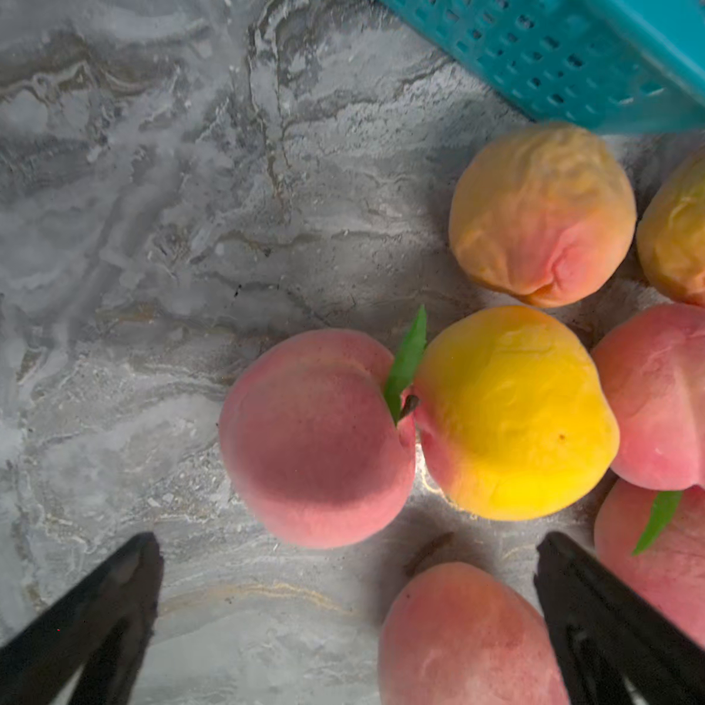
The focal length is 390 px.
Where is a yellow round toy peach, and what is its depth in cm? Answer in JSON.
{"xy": [543, 207], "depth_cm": 13.7}
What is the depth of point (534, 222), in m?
0.138
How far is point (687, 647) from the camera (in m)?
0.063
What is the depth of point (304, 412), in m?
0.132
